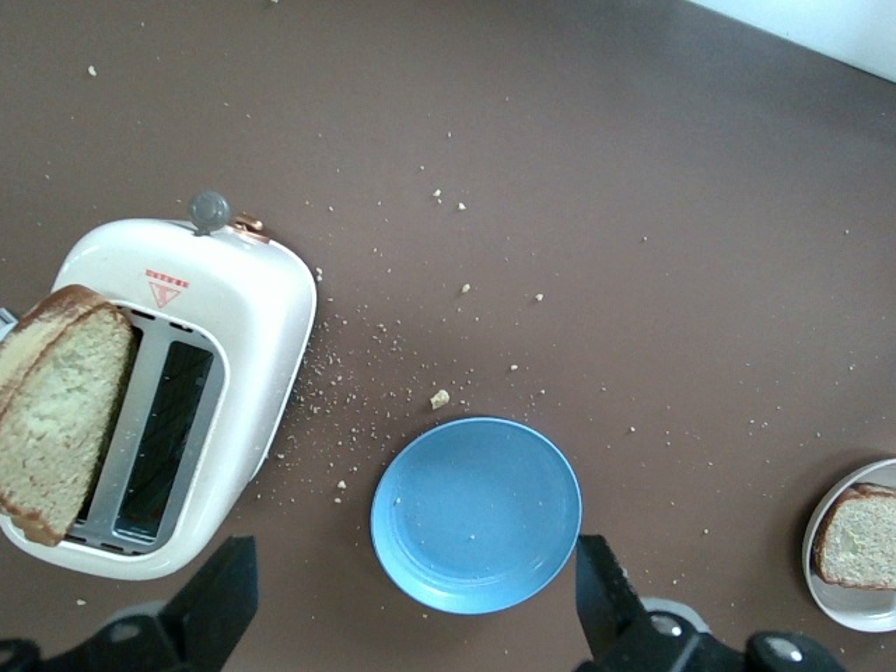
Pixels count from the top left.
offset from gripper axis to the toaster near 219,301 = Left 12.4 cm / up 7.2 cm.
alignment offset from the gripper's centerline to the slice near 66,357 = Left 17.5 cm / up 4.7 cm.
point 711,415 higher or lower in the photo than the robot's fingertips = Higher.
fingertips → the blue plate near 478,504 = 36.8 cm.
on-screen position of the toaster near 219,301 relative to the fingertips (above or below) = Above.
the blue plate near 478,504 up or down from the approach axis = Down.
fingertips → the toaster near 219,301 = 20.9 cm.
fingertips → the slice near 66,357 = 20.5 cm.
